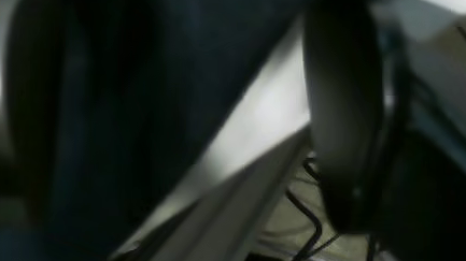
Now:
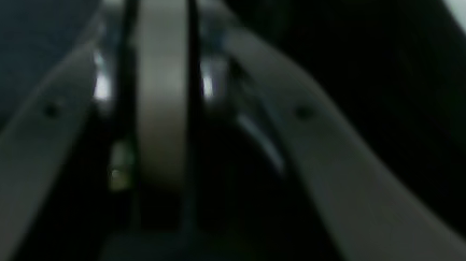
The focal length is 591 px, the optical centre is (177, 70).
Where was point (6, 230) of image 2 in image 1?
on the gripper
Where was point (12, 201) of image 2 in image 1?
on the gripper
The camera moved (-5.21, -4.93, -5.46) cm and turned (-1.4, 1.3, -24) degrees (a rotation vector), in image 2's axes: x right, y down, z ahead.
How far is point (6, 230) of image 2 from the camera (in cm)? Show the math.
In image 1: it moves with the camera, so can't triangulate
Depth by eye ≈ 6.4 cm
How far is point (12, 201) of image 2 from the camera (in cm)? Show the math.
In image 1: it moves with the camera, so can't triangulate
Depth by eye ≈ 6.8 cm
